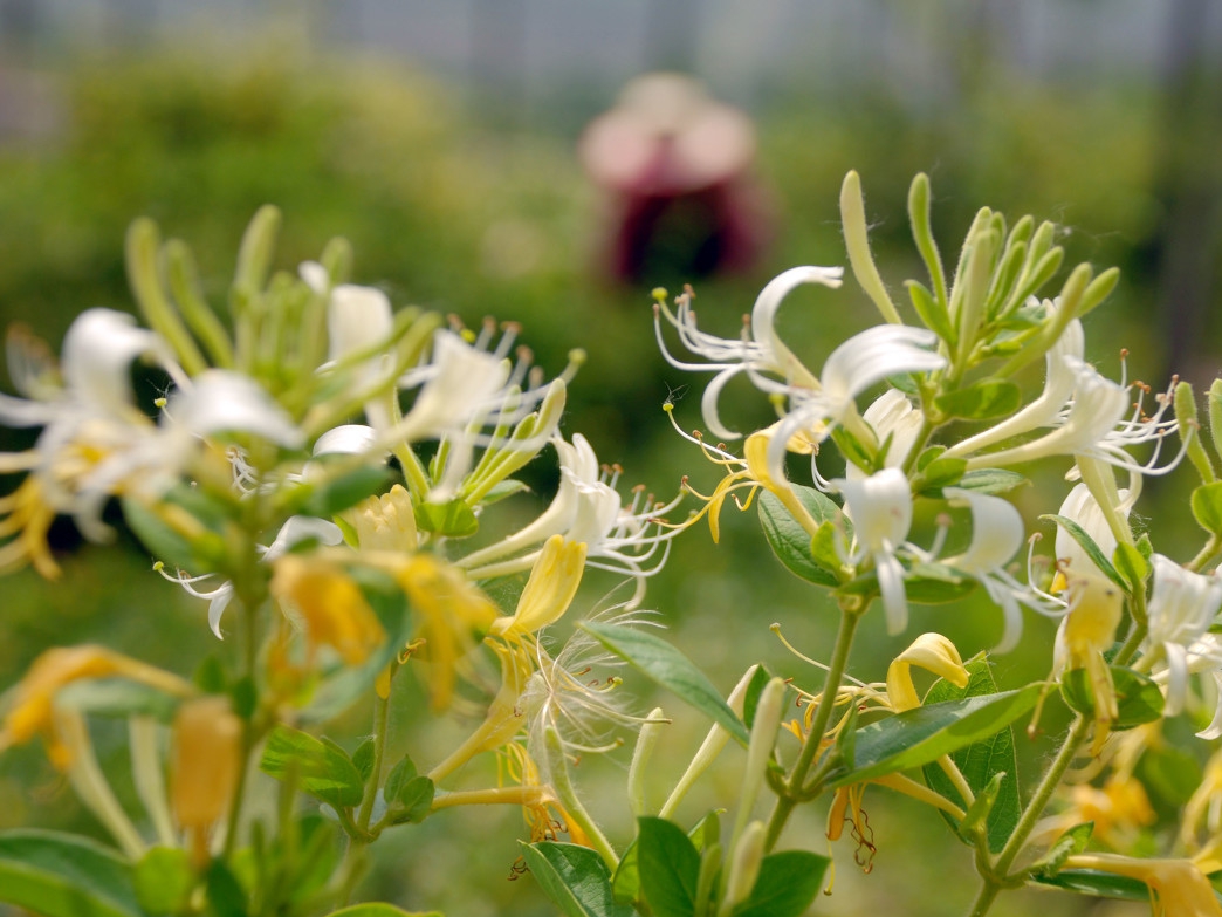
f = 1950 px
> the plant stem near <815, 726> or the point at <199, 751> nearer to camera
point at <199, 751>
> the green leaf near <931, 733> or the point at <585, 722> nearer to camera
green leaf near <931, 733>
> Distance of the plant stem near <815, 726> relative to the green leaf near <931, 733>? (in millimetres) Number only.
18
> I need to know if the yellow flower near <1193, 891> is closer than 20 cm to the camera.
Nope
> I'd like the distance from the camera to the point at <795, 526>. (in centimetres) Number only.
32.9
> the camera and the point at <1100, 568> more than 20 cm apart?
Yep
